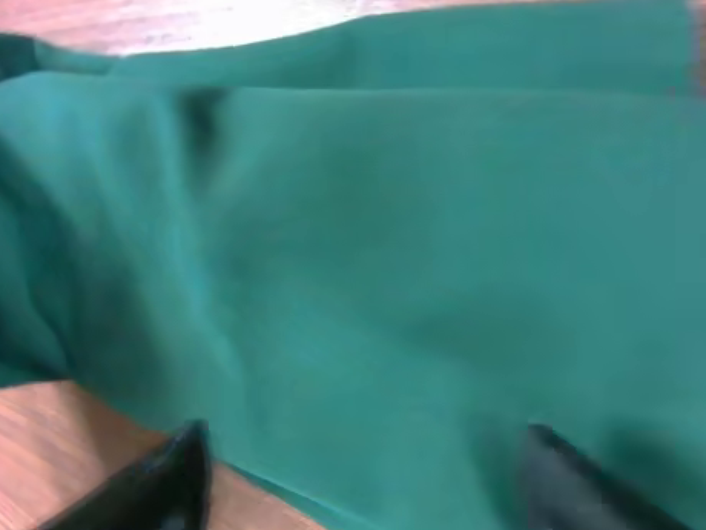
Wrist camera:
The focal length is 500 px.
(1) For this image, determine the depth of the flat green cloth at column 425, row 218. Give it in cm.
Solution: around 15.0 centimetres
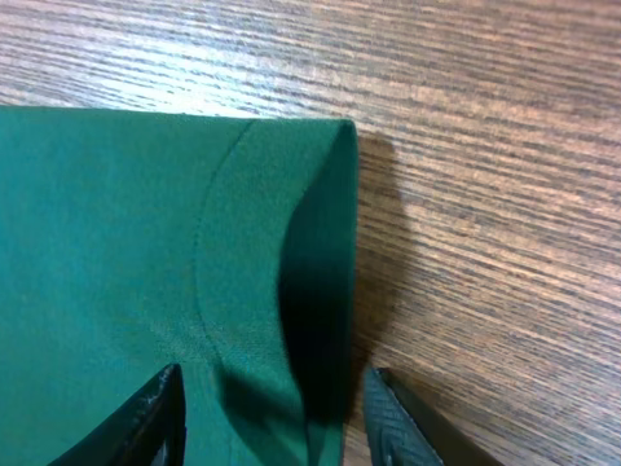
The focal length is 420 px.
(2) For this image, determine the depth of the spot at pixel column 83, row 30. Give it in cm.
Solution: around 13.4 centimetres
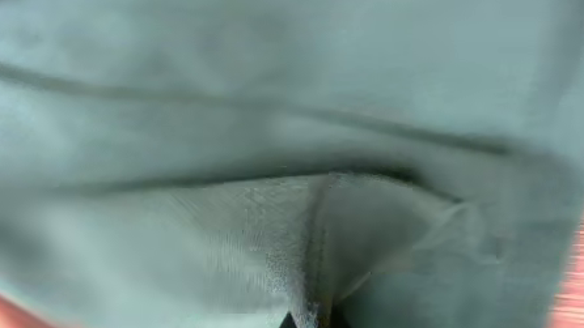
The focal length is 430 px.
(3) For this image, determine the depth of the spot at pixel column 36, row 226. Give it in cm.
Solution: around 23.6 centimetres
